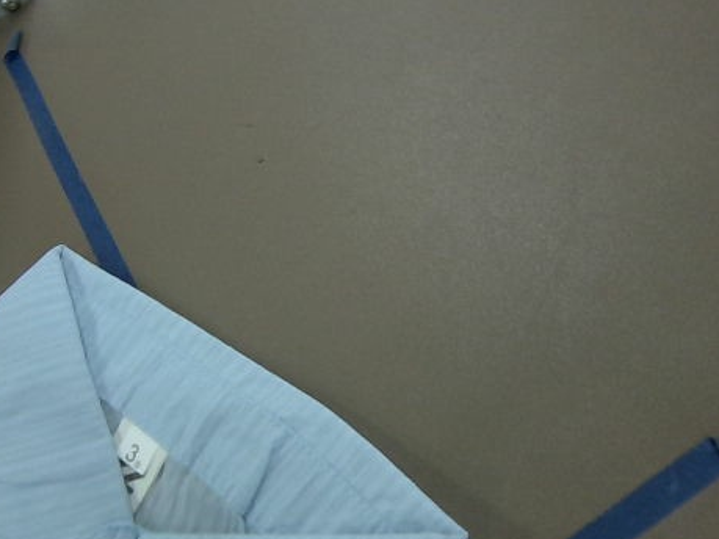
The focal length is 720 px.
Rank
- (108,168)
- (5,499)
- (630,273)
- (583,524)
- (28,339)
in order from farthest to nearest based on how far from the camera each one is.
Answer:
(108,168) > (28,339) > (5,499) > (630,273) > (583,524)

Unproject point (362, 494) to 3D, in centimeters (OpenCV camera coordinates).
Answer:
(0.1, 6.8, 21.7)

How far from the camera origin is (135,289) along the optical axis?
0.935ft

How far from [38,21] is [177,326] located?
21.8cm

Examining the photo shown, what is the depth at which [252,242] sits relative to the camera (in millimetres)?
282

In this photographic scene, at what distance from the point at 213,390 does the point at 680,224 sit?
0.17 m

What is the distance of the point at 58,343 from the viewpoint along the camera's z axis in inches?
11.06

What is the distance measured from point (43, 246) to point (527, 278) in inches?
8.10

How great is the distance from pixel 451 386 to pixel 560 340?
0.04 meters

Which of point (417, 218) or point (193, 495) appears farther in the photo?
point (417, 218)

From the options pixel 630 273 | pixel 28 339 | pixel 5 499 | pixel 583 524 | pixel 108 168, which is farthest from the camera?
pixel 108 168

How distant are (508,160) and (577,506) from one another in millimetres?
124

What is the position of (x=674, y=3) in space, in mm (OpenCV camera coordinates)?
(118, -100, 279)

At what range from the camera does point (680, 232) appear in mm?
236

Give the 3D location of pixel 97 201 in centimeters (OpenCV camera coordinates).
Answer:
(-11.5, -3.0, 31.5)

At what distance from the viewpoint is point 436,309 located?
0.25 m

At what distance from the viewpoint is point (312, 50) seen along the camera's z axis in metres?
0.32

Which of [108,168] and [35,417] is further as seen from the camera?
[108,168]

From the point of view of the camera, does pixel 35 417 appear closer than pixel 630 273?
No

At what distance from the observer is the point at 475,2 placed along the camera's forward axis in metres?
0.31

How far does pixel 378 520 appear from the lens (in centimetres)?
21.2

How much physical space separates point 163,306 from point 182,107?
0.331ft

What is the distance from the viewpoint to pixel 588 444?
208mm
